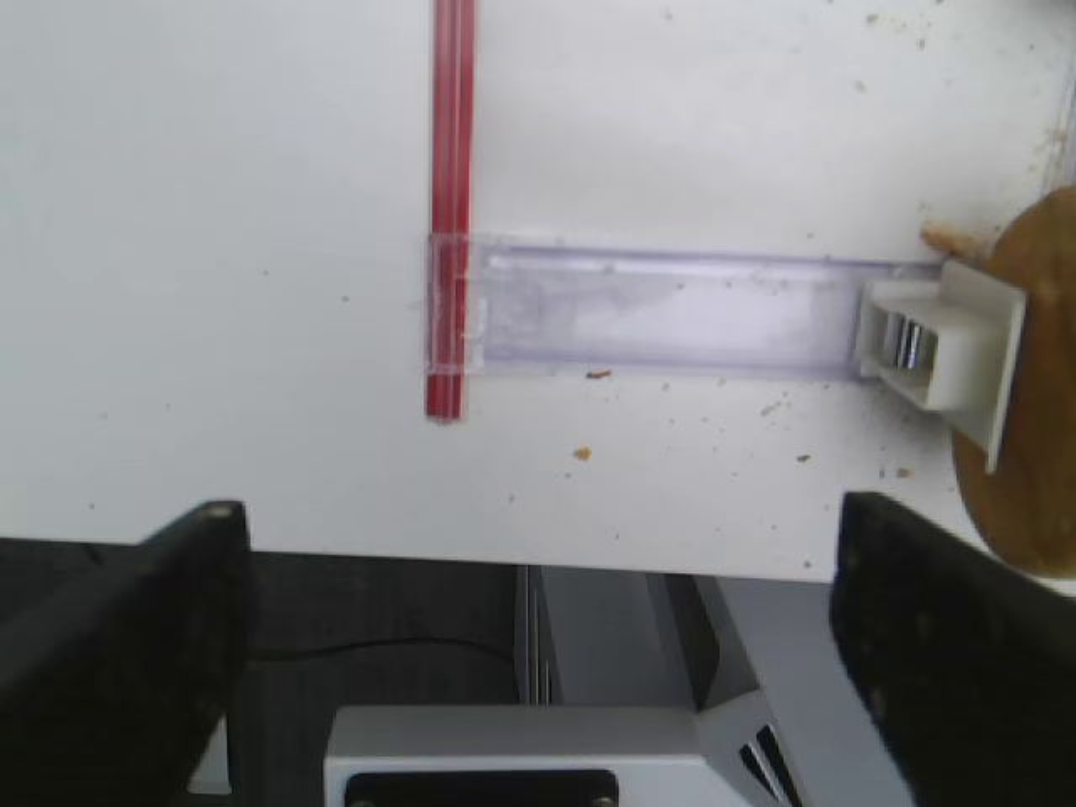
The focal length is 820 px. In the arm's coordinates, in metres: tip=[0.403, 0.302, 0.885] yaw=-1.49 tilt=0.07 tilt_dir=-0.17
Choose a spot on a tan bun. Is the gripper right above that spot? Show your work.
Tan bun: pixel (1033, 385)
Going straight down, the gripper lands at: (531, 336)
Offset right in the picture ≈ 0.107 m
Offset up in the picture ≈ 0.004 m
Picture right, in the arm's axes = (cos(yaw), sin(yaw)) = (cos(-1.49), sin(-1.49)) = (0.081, -0.997)
Picture up, in the arm's axes = (-sin(yaw), cos(yaw)) = (0.997, 0.081)
Move = offset right · picture right + offset up · picture up = 0.107 · (0.081, -0.997) + 0.004 · (0.997, 0.081) = (0.013, -0.106) m
Goal = tip + move = (0.403, 0.302) + (0.013, -0.106) = (0.416, 0.196) m
Distance to move = √(0.013² + (-0.106)²) = 0.107 m
Lined up (within 0.02 m)? 0.107 ≥ 0.02, so no
